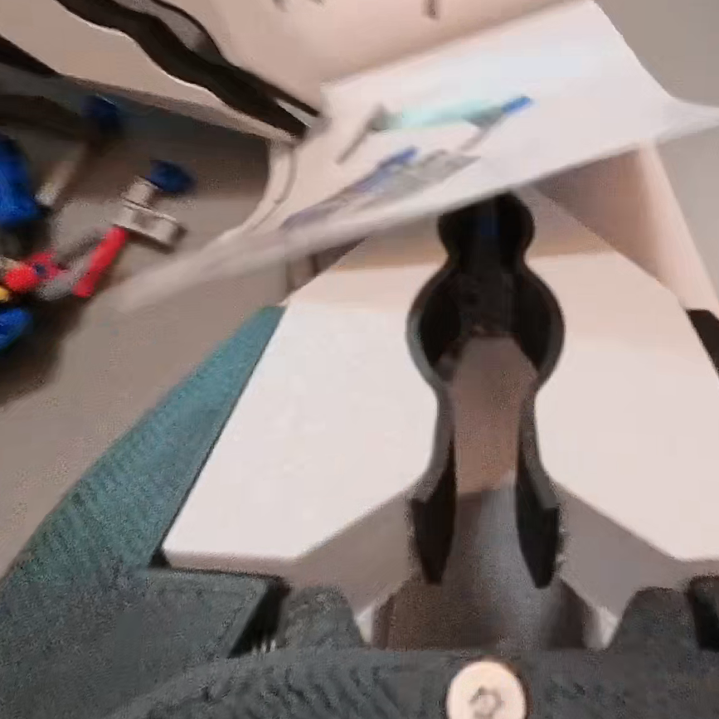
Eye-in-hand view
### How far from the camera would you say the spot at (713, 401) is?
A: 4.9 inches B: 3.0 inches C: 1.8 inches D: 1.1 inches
B: 3.0 inches

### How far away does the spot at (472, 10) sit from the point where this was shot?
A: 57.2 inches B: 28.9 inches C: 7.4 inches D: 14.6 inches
C: 7.4 inches

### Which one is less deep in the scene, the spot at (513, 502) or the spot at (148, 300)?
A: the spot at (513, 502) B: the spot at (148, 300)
A: the spot at (513, 502)

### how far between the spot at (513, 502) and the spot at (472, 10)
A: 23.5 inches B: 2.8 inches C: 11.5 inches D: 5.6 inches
D: 5.6 inches

